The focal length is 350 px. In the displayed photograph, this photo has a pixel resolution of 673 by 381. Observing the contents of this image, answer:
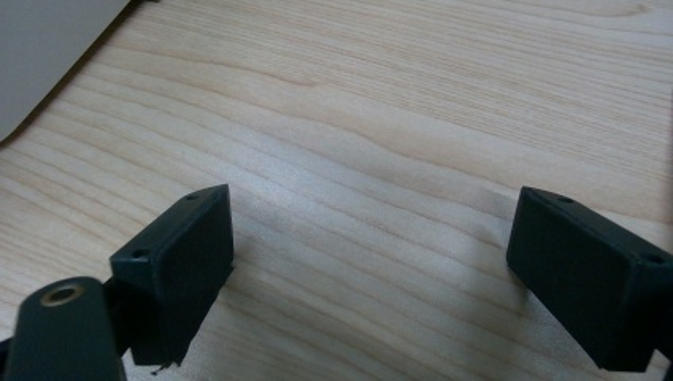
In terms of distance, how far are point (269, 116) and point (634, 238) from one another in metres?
0.107

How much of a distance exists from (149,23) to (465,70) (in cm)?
13.6

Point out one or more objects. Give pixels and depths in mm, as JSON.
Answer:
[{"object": "white box wall", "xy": [48, 54], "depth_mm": 123}]

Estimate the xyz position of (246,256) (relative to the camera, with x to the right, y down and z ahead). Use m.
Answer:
(-0.026, 0.020, 0.102)

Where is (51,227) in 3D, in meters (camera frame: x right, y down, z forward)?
(-0.088, 0.012, 0.106)

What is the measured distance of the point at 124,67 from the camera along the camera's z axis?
138 mm

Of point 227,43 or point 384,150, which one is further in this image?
point 227,43

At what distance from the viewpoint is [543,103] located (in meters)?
0.128

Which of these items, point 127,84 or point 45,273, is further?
point 127,84

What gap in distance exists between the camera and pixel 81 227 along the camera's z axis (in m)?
0.106

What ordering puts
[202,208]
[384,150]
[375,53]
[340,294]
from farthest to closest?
[375,53] > [384,150] > [340,294] > [202,208]

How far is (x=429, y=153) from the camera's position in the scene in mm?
118

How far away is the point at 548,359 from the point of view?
0.291 feet

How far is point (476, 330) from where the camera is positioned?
9.2cm

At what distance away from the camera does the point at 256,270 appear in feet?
0.328

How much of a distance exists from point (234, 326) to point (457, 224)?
0.071 metres

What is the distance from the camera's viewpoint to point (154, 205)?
0.359 ft

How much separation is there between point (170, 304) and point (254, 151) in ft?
0.215
